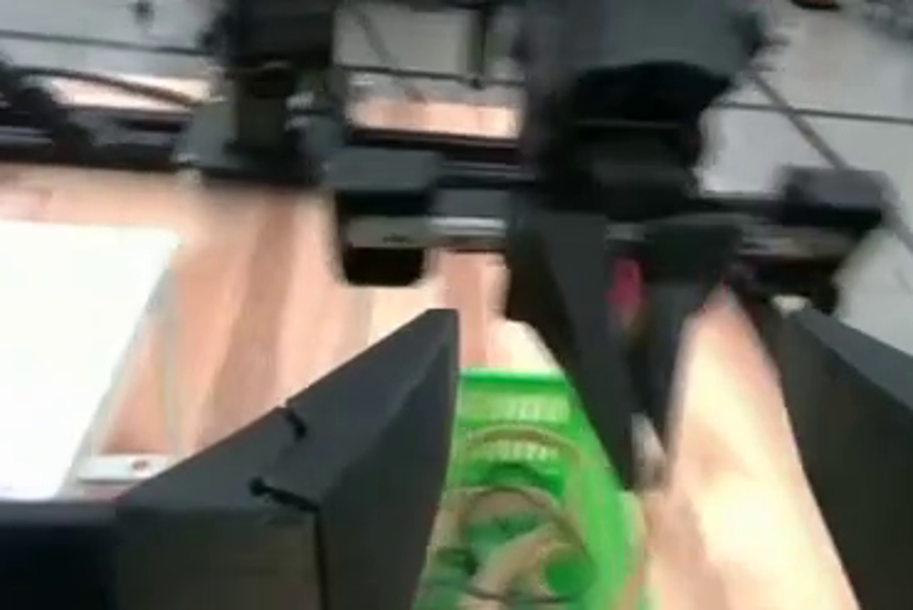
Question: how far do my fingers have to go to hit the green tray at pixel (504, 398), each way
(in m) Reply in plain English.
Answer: The fingertips need to go 0.033 m left, 0.189 m down and 0.266 m forward.

